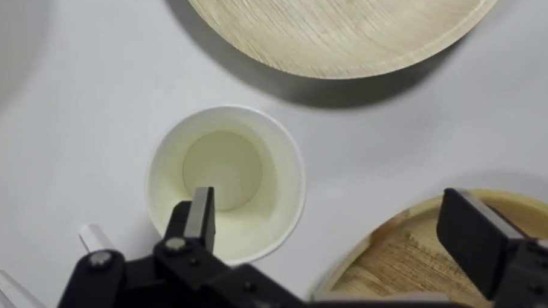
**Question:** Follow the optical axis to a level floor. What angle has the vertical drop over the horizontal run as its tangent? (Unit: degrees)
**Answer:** 81 deg

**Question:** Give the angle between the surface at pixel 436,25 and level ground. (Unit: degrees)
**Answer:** 37 deg

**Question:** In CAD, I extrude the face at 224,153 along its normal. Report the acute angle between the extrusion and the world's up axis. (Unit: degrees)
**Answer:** 1 deg

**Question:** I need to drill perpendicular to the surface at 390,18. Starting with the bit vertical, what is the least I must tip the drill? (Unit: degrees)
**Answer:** 14 deg

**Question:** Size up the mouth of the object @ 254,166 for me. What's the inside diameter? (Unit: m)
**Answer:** 0.070 metres

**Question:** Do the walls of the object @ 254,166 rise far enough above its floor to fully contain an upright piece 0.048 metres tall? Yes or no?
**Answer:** yes

